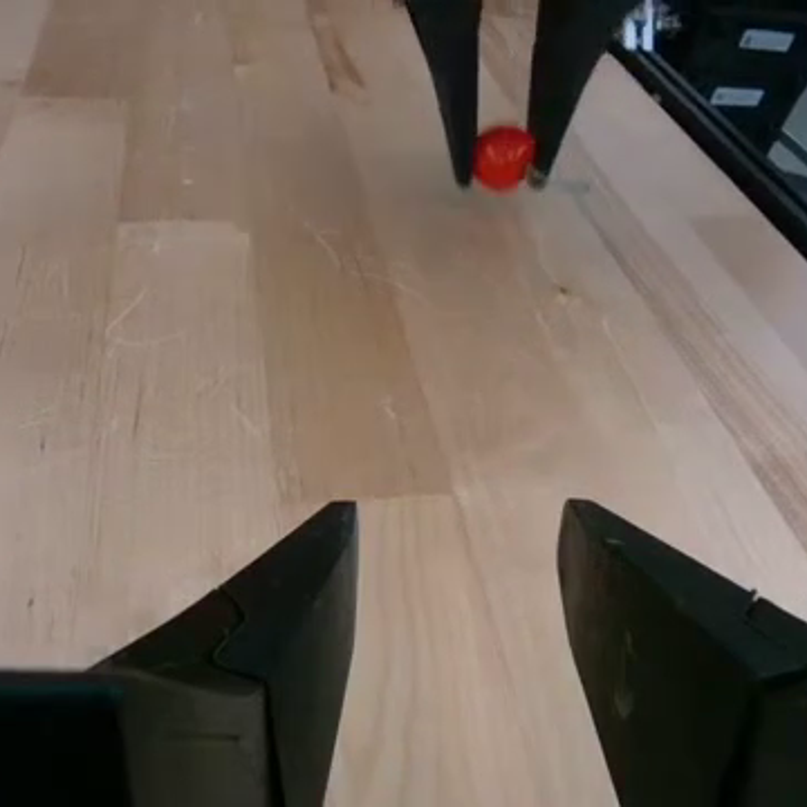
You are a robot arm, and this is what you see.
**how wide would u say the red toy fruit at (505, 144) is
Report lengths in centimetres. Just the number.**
2.0

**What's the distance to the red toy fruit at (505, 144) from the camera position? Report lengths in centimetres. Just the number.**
26.8

